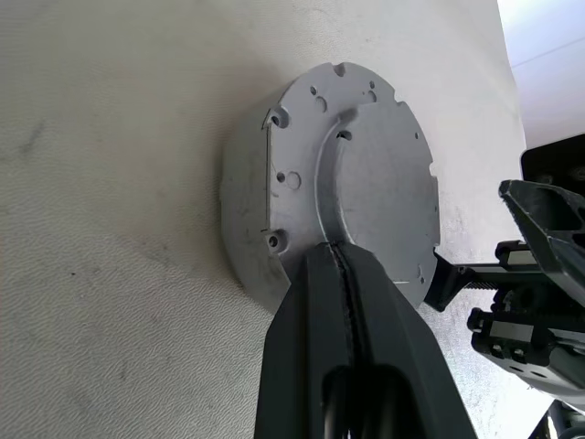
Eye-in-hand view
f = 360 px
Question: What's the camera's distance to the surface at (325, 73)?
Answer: 11.6 centimetres

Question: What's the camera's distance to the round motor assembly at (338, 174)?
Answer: 10.6 centimetres

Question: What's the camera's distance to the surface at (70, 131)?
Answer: 9.5 centimetres

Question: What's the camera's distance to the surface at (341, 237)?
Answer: 10.7 centimetres

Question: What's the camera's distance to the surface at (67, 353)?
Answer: 9.0 centimetres

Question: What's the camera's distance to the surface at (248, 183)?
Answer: 10.3 centimetres

